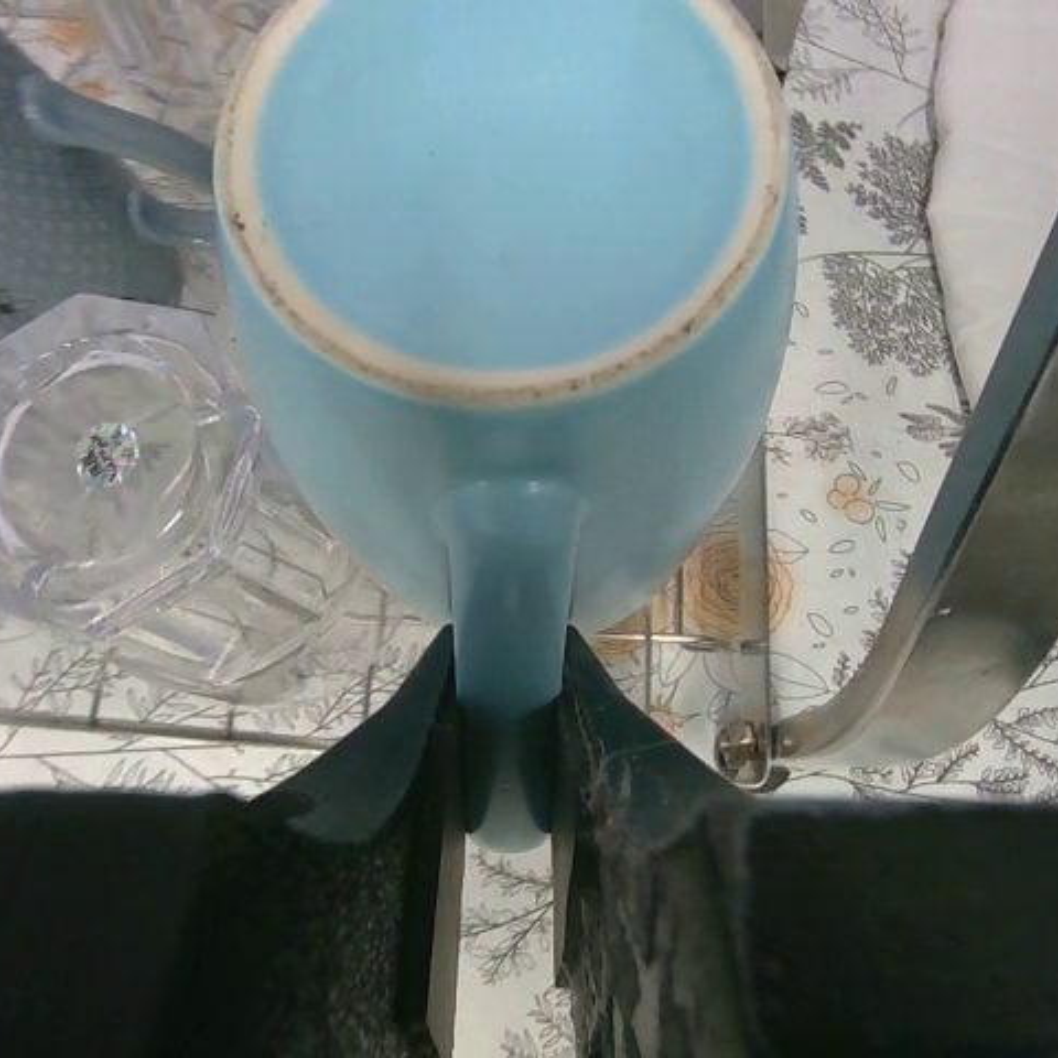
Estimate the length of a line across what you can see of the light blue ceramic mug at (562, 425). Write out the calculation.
True size ≈ 6.1 cm
Opposite edges: (267, 425), (763, 425)
Size in the image = 763 - 267 = 496 px
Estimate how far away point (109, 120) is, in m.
0.209
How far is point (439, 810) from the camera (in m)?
0.074
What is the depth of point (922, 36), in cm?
33.9
